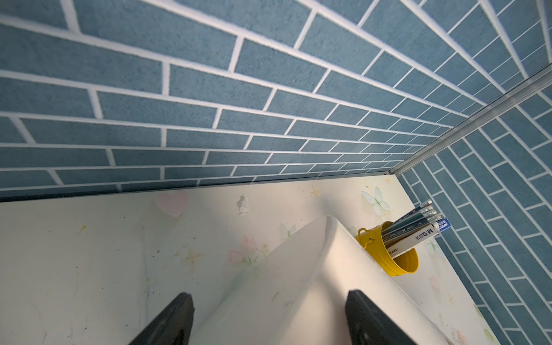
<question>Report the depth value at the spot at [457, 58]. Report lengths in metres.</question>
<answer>about 0.323 metres</answer>
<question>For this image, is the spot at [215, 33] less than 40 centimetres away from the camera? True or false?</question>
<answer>true</answer>
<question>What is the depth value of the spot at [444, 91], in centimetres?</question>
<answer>about 40.0 centimetres</answer>
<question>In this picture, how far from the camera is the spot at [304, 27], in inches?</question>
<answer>about 7.7 inches</answer>
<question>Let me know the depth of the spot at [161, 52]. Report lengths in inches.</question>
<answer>about 6.9 inches</answer>
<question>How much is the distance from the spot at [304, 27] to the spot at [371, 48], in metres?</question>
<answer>about 0.106 metres</answer>
